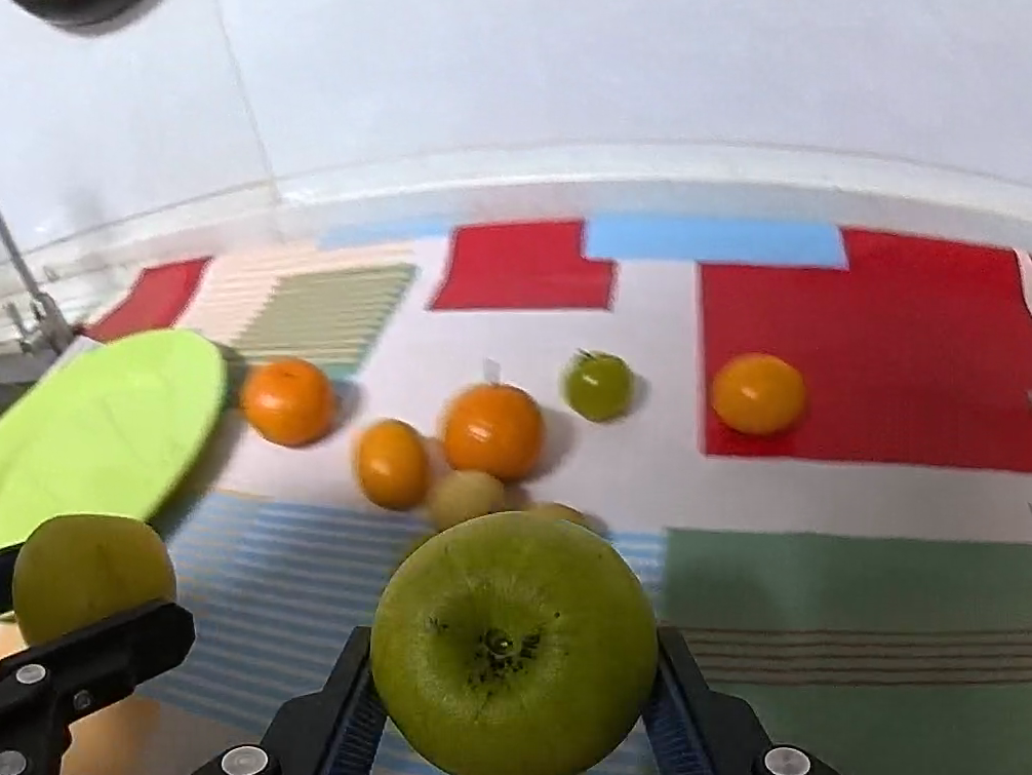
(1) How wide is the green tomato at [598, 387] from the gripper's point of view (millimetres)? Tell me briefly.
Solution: Best guess: 29 mm.
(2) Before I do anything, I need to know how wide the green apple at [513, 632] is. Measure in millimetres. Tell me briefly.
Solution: Around 46 mm across.
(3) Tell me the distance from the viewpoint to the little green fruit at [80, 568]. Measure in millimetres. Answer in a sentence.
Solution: That's 127 mm.
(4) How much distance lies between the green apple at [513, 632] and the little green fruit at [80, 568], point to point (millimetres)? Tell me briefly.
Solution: 112 mm
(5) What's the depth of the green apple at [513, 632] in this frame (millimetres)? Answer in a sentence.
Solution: Its depth is about 93 mm.
